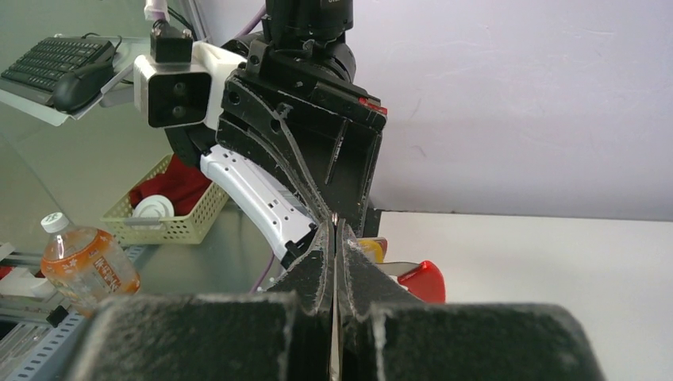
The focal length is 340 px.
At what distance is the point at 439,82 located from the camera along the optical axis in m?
0.638

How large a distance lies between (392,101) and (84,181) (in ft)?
3.358

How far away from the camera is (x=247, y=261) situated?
678 millimetres

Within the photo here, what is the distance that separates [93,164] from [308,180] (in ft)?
3.919

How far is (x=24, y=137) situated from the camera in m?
1.213

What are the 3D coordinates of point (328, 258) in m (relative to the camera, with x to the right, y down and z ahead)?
(-0.003, 0.020, 0.101)

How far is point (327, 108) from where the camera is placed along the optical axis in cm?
21.0

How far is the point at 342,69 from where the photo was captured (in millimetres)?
264

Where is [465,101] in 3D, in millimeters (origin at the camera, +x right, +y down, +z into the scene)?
(239, -169, 648)

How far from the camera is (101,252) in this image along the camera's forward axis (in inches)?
21.92

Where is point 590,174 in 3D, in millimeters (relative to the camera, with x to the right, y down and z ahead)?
(505, -33, 681)

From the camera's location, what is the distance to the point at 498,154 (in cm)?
69.7

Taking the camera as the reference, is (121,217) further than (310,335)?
Yes

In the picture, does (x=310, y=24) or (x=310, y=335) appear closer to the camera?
(x=310, y=335)

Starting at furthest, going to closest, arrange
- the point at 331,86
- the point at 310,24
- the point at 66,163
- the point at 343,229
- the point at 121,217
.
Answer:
the point at 66,163 > the point at 121,217 > the point at 310,24 > the point at 331,86 > the point at 343,229

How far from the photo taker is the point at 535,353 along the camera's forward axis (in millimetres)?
30

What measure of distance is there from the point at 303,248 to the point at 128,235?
1.563ft

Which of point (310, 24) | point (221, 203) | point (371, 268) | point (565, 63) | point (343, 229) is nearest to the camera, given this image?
point (371, 268)

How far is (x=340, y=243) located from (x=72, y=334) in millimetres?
697

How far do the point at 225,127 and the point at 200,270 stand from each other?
53.4 cm

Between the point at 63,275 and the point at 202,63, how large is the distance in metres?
0.496

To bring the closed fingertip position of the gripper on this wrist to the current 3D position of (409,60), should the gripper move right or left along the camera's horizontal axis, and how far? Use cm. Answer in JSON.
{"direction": "right", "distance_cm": 12.9}

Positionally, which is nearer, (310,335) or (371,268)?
(310,335)

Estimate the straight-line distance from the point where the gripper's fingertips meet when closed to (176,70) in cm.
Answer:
14.9

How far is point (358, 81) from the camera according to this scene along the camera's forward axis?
668 mm

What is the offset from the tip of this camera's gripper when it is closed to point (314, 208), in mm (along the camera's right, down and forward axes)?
(-11, -7, 33)

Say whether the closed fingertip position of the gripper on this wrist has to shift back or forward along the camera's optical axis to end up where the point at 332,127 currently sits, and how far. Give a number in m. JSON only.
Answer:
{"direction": "forward", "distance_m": 0.064}
